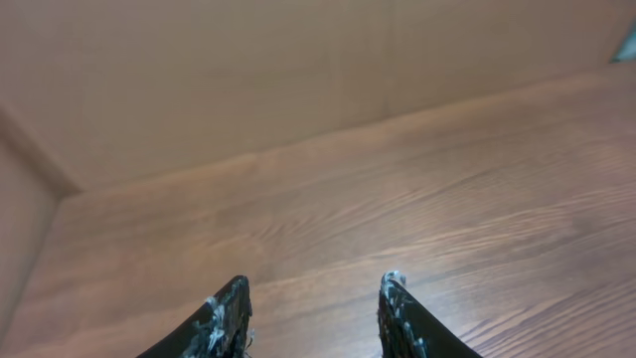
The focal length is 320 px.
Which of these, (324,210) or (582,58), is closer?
(324,210)

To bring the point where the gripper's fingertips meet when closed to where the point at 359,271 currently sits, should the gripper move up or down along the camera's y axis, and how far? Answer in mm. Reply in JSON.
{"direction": "down", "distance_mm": 135}

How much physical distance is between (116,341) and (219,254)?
220 mm

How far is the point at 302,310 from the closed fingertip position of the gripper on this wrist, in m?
0.496

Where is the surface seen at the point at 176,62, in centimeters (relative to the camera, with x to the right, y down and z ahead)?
(-29.1, -23.9, 65.4)

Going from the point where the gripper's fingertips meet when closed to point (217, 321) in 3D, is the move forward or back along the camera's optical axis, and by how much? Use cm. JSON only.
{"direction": "back", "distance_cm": 2.8}

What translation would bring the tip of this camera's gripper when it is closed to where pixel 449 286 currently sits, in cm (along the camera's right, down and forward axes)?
(22.5, 15.0, 45.6)

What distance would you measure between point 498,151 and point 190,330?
819 millimetres

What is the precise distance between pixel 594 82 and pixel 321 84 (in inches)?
29.89

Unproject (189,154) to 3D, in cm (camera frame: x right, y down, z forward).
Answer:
(-32.9, -6.3, 81.8)

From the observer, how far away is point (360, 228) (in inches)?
25.60

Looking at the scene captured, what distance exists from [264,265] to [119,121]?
1.507ft

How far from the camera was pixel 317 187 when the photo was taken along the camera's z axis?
73.8 centimetres

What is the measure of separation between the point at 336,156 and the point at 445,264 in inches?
13.93

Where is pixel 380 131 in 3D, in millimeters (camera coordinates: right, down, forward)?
(158, -124, 841)

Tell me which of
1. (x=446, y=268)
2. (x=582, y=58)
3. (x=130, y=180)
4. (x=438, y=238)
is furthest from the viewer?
(x=582, y=58)

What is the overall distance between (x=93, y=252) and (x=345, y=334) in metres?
0.562

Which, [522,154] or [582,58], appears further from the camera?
[582,58]

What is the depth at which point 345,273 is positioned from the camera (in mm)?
590

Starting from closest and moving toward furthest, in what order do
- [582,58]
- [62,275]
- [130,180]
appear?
1. [62,275]
2. [130,180]
3. [582,58]

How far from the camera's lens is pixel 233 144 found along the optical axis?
0.826m

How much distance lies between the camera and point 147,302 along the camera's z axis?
59.6 cm

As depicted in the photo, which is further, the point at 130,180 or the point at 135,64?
the point at 130,180

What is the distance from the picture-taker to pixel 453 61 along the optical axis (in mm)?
801

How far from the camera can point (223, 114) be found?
0.761m

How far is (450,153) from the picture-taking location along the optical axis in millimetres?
759

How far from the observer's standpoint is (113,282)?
2.074 ft
